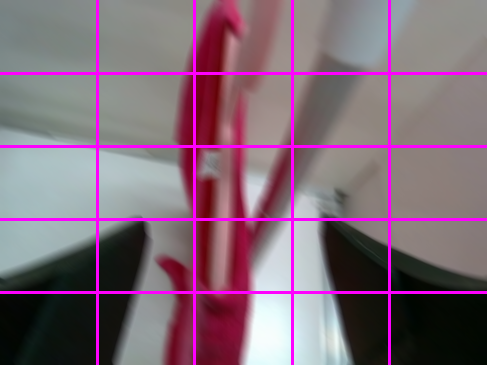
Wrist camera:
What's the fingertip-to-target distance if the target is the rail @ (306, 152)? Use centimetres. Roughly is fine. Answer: approx. 5 centimetres
